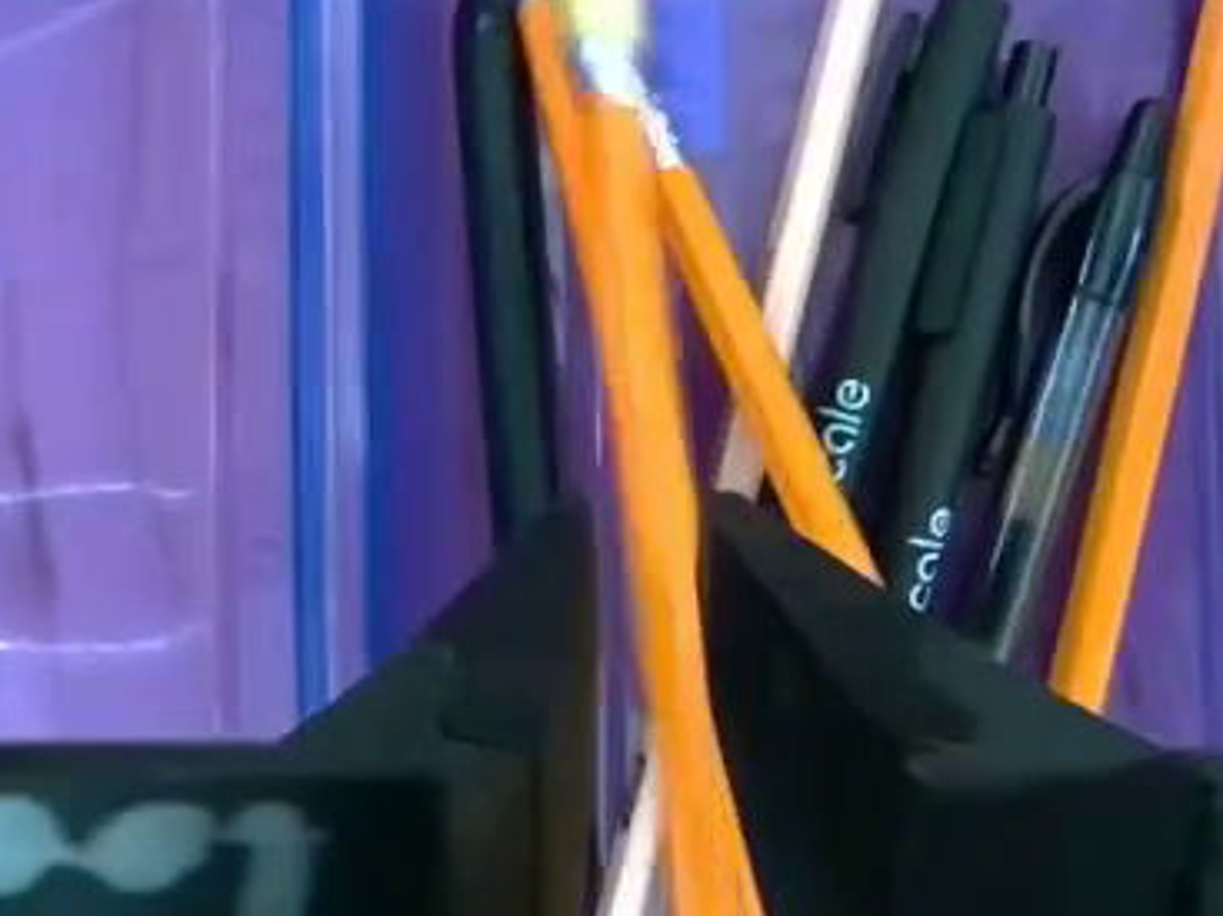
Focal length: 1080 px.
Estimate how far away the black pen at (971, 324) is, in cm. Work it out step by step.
Actual size ≈ 1.2 cm
Endpoints: (914, 310), (1004, 332)
Apparent size = √((1004 - 914)² + (332 - 310)²) = 93 px
Depth = focal length × actual size / apparent size = 1080 × 1.2 / 93 = 13.9 cm
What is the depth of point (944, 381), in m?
0.142
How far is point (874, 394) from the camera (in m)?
0.142
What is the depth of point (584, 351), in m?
0.149
